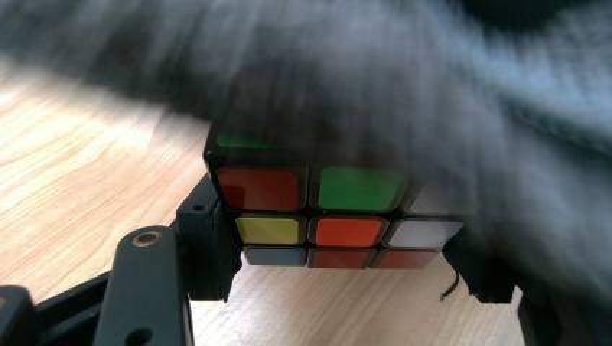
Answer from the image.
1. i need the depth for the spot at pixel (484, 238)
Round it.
Approx. 8 cm
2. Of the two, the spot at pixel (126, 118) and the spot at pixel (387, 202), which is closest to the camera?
The spot at pixel (387, 202)
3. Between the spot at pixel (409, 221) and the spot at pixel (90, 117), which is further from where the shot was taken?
The spot at pixel (90, 117)
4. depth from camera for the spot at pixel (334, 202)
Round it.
Approx. 8 cm
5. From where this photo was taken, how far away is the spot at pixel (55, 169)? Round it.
Approx. 18 cm
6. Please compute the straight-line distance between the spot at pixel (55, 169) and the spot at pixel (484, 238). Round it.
Approx. 22 cm
